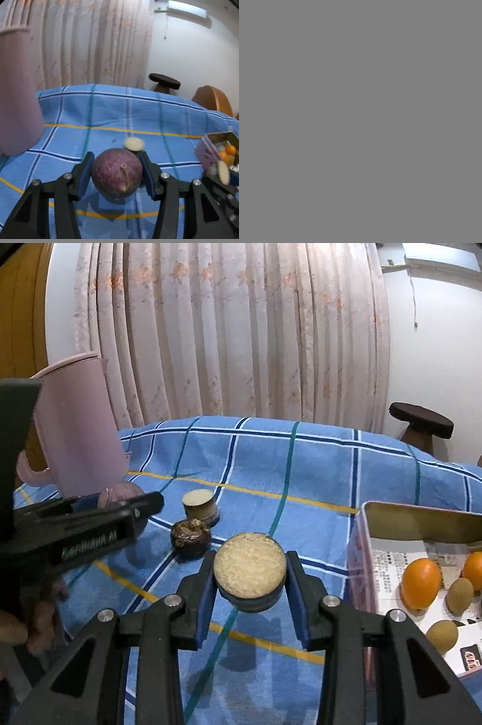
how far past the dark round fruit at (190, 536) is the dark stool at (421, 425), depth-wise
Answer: 112.5 centimetres.
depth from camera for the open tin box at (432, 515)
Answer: 15.3 centimetres.
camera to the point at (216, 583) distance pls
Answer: 10.1 centimetres.
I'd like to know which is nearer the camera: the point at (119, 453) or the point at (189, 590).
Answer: The point at (189, 590).
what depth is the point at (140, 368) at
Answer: 78.3 centimetres.
